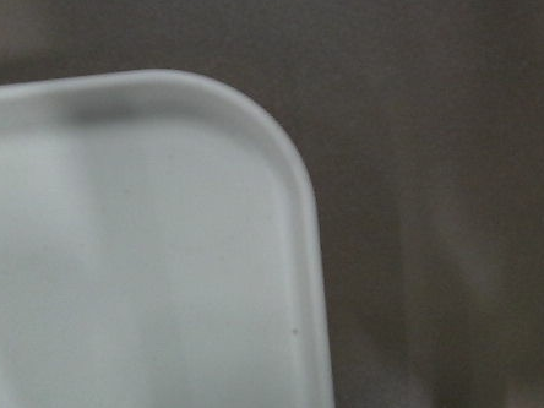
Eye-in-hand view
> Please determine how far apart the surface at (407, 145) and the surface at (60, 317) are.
Best guess: 0.099 m.
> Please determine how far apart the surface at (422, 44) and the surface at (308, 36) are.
Best guess: 0.028 m.
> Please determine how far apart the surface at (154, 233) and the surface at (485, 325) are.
Best guess: 0.089 m.
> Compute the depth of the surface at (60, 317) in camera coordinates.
It's roughly 0.147 m from the lens.
